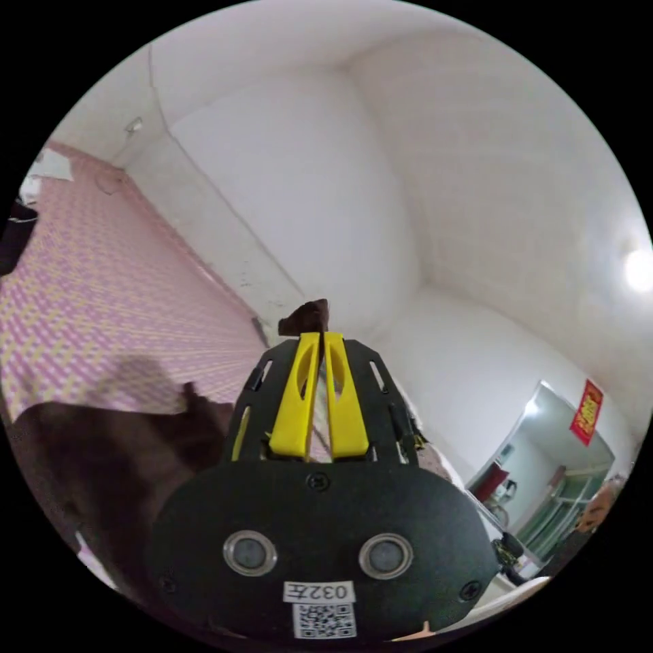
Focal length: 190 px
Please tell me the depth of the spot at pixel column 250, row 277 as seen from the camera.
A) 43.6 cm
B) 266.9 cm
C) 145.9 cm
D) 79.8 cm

C) 145.9 cm

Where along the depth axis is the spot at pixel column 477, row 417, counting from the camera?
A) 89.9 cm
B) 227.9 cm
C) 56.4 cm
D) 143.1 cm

D) 143.1 cm

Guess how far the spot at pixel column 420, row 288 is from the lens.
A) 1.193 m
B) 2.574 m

B) 2.574 m

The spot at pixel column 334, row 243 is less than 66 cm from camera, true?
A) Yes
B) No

B) No

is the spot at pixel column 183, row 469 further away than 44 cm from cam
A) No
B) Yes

A) No

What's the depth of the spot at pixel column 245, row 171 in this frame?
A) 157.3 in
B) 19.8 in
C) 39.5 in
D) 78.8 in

C) 39.5 in

